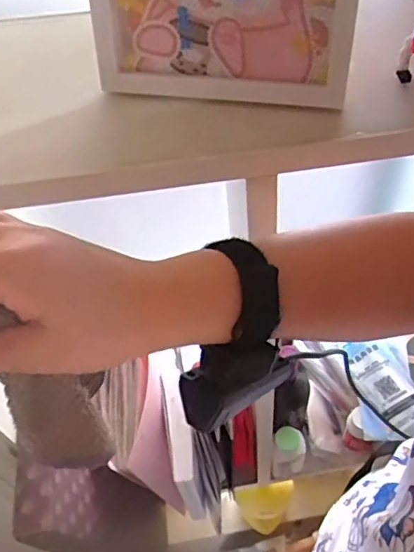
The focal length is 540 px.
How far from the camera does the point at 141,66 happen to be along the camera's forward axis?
394 millimetres

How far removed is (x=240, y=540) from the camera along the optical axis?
1.549 m

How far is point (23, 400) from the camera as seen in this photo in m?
0.296

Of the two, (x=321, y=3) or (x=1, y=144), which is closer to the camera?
(x=321, y=3)

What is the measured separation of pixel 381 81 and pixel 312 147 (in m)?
0.098

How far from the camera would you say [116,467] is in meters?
0.759

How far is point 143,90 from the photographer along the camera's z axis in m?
0.396

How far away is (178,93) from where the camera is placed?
392mm

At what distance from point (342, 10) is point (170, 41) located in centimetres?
11.9

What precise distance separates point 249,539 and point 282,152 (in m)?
1.420

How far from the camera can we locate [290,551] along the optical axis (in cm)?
117.8

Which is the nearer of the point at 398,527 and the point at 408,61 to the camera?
the point at 398,527

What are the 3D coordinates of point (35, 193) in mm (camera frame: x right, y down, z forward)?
(-111, -54, 362)

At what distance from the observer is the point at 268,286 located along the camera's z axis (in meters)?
0.295

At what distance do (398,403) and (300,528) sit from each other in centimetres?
64.4

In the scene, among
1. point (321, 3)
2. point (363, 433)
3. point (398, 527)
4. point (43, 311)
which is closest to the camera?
point (43, 311)

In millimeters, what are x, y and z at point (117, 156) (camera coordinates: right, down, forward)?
(-59, -80, 365)

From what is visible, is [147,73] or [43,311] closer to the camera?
[43,311]

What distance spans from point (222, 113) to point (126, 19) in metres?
0.092

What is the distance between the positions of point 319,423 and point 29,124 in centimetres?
84.7

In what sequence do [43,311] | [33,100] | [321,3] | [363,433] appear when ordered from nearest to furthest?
1. [43,311]
2. [321,3]
3. [33,100]
4. [363,433]

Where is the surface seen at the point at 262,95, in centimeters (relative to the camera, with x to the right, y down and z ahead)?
(4.0, -12.8, 37.9)

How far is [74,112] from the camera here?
1.306 ft
